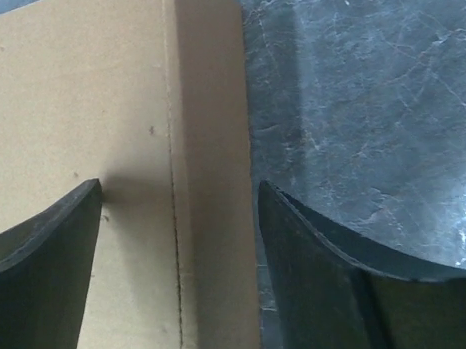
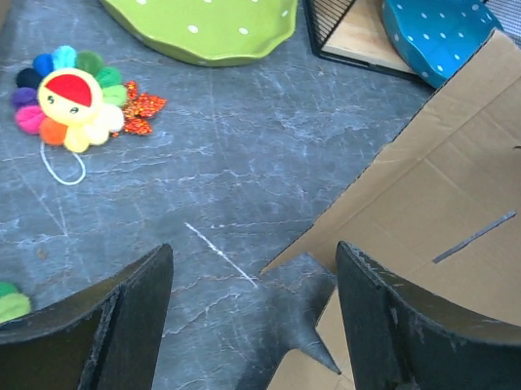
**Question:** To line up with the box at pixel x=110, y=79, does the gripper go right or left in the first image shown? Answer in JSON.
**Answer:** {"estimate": "left"}

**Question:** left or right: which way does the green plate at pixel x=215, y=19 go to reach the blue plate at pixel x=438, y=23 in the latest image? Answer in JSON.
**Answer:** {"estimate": "right"}

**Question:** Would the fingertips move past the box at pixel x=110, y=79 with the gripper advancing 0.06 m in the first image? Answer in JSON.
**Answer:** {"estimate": true}

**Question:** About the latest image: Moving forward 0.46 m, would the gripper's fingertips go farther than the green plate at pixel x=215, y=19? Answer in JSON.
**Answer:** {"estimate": true}

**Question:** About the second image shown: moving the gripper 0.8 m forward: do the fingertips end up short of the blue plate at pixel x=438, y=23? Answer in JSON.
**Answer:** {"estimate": false}

